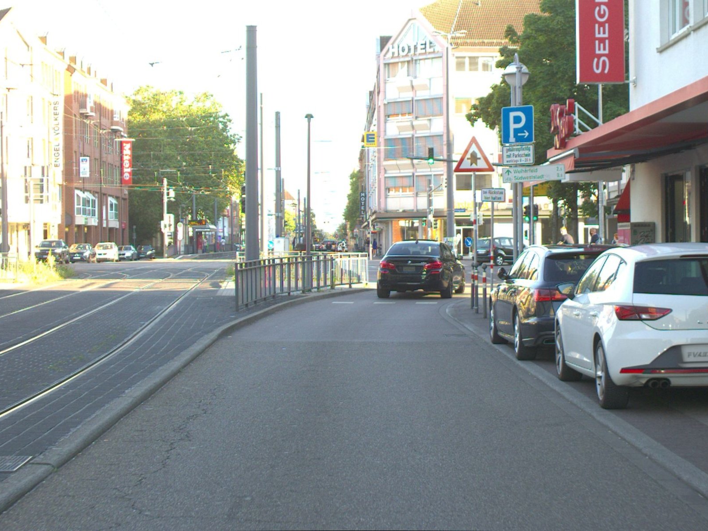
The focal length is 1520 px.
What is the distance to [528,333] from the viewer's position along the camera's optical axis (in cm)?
1901

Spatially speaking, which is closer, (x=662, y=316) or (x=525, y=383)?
(x=662, y=316)

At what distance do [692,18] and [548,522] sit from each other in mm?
23209

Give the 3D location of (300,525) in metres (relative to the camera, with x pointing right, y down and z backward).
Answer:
(-0.29, 1.39, -8.17)

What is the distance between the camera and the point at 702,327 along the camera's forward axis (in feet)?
41.6

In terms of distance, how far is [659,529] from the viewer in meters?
8.09

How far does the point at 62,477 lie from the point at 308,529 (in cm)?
228

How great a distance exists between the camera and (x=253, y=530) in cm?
796

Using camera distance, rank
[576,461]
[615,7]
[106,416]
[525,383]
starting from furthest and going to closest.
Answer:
[615,7] → [525,383] → [106,416] → [576,461]

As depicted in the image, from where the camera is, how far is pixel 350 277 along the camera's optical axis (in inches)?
1622

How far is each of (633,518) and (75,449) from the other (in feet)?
13.3

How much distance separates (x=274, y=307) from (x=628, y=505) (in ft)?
71.8

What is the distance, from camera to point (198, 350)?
64.4 feet

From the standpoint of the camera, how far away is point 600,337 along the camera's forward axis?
549 inches

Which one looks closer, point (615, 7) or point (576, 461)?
point (576, 461)

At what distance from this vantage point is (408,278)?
37.4m

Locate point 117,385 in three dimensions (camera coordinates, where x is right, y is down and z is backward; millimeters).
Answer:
(-2320, 1171, -14887)

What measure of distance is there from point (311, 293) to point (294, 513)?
93.3ft

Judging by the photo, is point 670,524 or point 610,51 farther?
point 610,51

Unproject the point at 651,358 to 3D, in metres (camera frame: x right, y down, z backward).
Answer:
(2.50, 0.78, -12.76)

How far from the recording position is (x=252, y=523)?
26.7ft

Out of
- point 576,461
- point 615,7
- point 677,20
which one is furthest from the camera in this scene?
point 615,7

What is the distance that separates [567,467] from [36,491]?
11.7 ft
